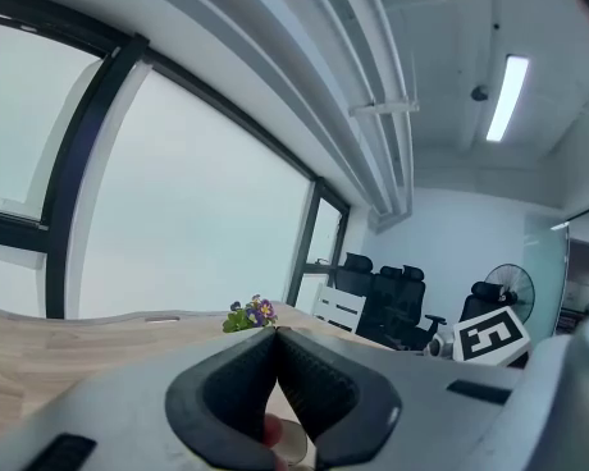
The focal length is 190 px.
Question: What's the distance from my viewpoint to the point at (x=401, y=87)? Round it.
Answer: about 82 cm

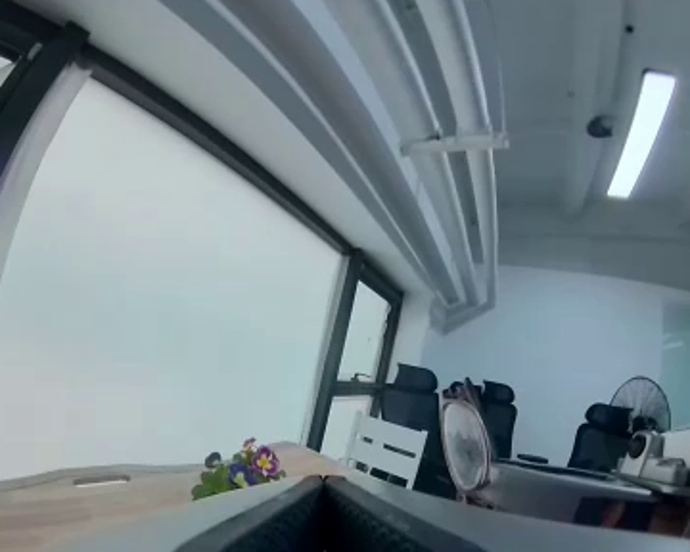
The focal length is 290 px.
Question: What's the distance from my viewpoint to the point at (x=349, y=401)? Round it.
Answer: about 190 cm

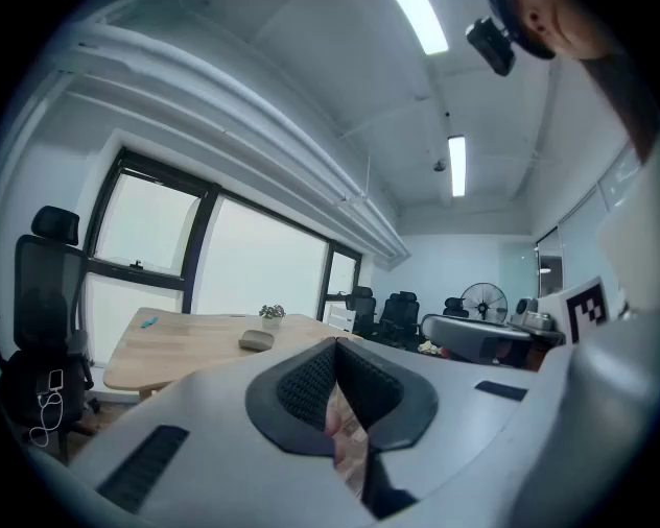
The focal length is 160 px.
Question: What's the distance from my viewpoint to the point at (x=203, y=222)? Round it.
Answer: about 107 cm

